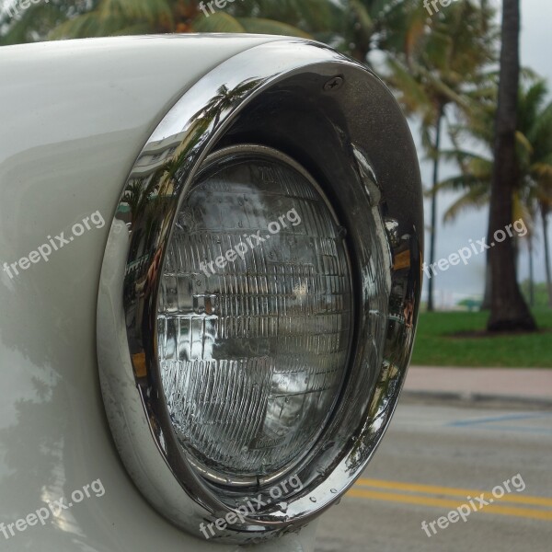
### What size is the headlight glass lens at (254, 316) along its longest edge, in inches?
About 6.9 in, I think.

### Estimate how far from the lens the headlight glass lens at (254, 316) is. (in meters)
Roughly 0.824 m.

